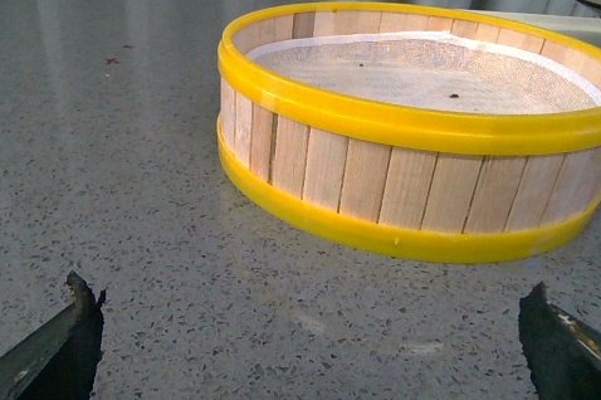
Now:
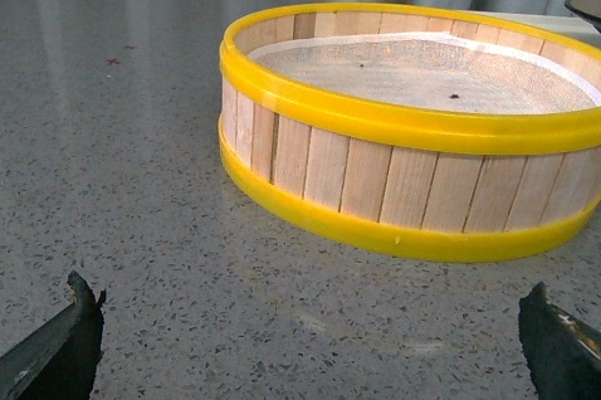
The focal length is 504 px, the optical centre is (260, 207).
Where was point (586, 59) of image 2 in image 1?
[587, 58]
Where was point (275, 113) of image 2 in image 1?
[274, 113]
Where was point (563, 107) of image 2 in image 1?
[564, 107]
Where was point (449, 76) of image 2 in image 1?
[449, 75]
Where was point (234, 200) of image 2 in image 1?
[233, 201]
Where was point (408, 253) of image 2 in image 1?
[407, 254]
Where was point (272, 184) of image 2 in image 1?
[270, 184]
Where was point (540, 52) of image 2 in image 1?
[540, 51]
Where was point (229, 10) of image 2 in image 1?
[228, 9]
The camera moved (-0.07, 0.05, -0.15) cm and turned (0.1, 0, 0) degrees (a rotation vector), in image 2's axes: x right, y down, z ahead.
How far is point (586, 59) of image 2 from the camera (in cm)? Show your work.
Match in image 1: (587, 58)
Lens distortion: small
Corrected for the turn = (587, 58) rotated by (-0.1, 0, 0) degrees = (587, 59)
Parallax in x = 587 − 586 = 1 px, too small to triangulate
Estimated depth ≈ 29.2 cm
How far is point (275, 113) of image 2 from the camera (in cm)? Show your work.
Match in image 1: (274, 113)
Lens distortion: small
Corrected for the turn = (274, 113) rotated by (-0.1, 0, 0) degrees = (274, 114)
Parallax in x = 274 − 275 = -1 px, too small to triangulate
Estimated depth ≈ 22.0 cm
